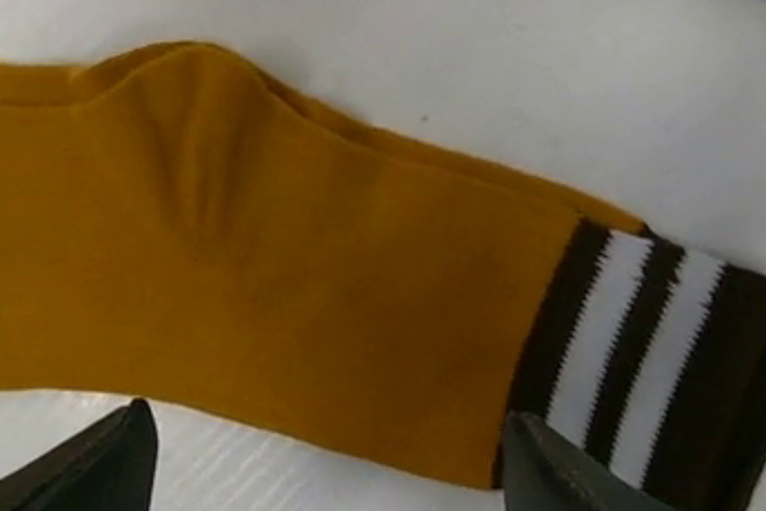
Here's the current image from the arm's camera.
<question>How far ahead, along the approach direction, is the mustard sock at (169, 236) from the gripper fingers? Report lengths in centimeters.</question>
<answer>8.5</answer>
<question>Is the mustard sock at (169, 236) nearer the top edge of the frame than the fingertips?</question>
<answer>yep</answer>
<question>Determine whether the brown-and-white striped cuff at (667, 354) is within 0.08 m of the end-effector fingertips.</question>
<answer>nope</answer>
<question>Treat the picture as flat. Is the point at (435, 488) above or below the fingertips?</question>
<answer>below</answer>
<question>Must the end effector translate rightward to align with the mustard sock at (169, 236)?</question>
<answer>nope</answer>
